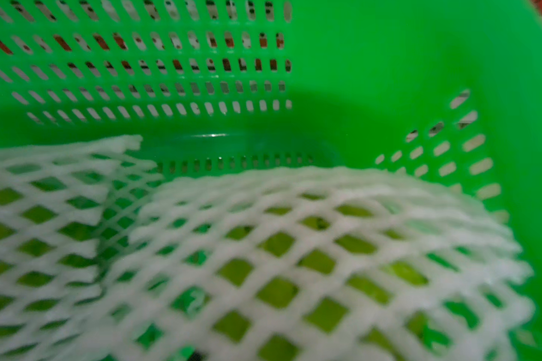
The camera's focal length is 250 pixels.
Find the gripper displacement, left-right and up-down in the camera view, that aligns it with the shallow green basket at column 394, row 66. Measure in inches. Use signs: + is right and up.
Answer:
(1.4, 3.2)
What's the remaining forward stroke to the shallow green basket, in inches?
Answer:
1.9
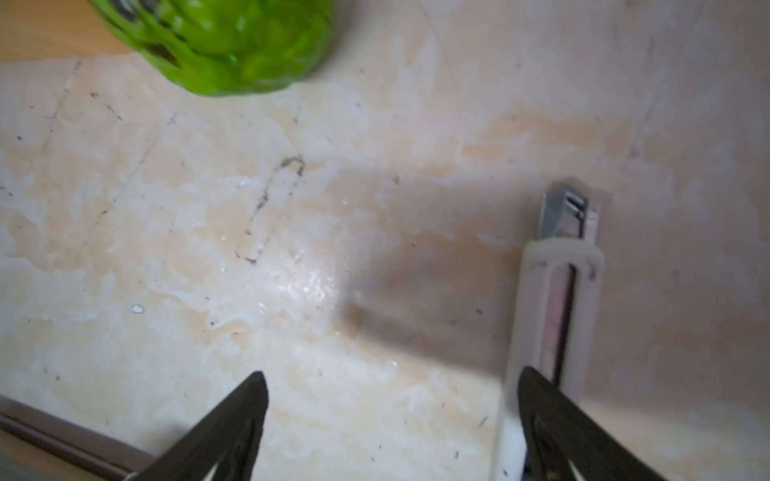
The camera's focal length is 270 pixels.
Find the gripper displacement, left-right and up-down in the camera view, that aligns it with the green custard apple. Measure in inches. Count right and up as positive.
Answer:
(-1.9, 3.9)
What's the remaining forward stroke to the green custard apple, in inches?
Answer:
1.1
